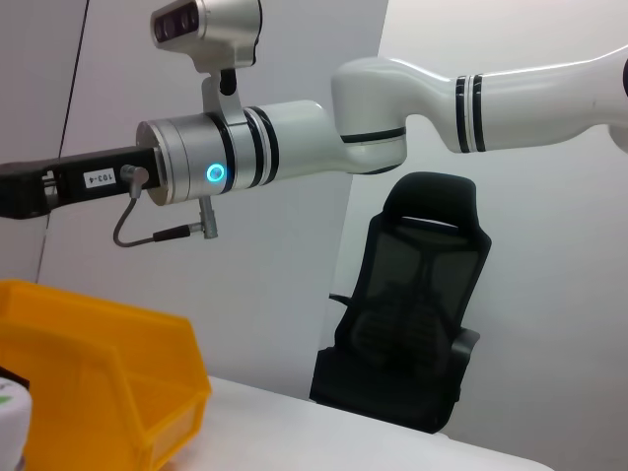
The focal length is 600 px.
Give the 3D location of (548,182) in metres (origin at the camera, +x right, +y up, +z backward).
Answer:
(0.931, 0.210, -2.416)

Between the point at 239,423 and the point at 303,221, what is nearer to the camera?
the point at 239,423

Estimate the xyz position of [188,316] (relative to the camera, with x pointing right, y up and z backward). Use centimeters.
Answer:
(-17.3, -11.3, -83.0)

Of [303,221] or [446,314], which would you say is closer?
[303,221]

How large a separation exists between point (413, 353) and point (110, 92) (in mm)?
1726

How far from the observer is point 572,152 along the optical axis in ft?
7.888

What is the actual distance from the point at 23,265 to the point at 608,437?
7.918 feet

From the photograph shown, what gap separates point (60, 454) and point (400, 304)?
198.1cm

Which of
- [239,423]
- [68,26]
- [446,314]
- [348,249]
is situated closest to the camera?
[239,423]

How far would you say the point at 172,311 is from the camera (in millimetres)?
831

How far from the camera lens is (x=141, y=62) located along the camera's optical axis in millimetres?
817

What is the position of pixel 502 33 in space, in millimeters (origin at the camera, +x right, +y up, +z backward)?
(738, 796, -2392)

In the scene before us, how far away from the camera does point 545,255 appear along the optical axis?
243.1 centimetres

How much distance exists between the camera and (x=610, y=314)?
7.968 feet

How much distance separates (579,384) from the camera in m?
2.452

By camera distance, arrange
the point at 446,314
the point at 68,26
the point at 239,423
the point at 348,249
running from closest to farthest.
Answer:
the point at 239,423 → the point at 68,26 → the point at 446,314 → the point at 348,249

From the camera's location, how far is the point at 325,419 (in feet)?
2.350

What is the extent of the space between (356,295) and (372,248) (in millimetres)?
199

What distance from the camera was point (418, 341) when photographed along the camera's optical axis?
228.4 centimetres

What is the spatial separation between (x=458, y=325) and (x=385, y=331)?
10.89 inches

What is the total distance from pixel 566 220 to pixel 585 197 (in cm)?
11.3

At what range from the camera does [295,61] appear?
0.806 metres

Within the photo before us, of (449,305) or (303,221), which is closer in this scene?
(303,221)
